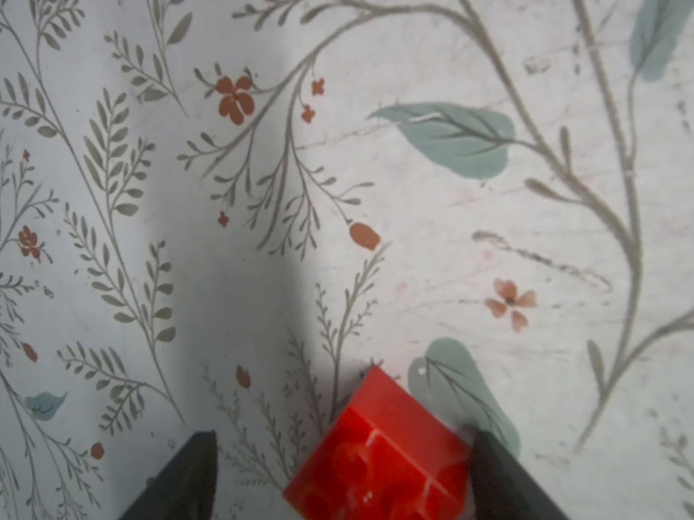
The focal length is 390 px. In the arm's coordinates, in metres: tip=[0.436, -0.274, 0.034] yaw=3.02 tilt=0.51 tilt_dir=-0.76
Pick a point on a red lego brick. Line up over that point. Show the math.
Red lego brick: pixel (379, 491)
Where the gripper would land: (338, 449)
Error right in the picture ~ 0.013 m
Error up in the picture ~ -0.004 m
Picture right, in the arm's axes = (cos(yaw), sin(yaw)) = (cos(3.02), sin(3.02)) = (-0.993, 0.121)
Picture up, in the arm's axes = (-sin(yaw), cos(yaw)) = (-0.121, -0.993)
Move = error right * picture right + error up * picture up = 0.013 * (-0.993, 0.121) + (-0.004) * (-0.121, -0.993) = (-0.012, 0.006) m
New position = tip + move = (0.436, -0.274) + (-0.012, 0.006) = (0.424, -0.268) m
Length of the move = sqrt((-0.012)**2 + 0.006**2) = 0.013 m
Lined up before moving (within 0.02 m)? 0.013 < 0.02, so yes
